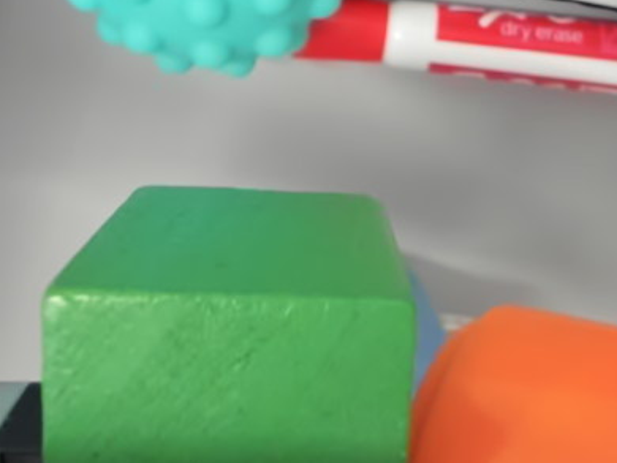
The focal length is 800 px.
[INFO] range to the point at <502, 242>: 23 cm
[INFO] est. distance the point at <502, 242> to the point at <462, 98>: 4 cm
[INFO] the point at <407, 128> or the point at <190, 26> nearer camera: the point at <190, 26>
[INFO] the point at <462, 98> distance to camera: 22 cm
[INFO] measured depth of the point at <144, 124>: 22 cm
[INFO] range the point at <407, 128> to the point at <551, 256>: 6 cm
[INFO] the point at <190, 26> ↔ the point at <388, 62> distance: 6 cm
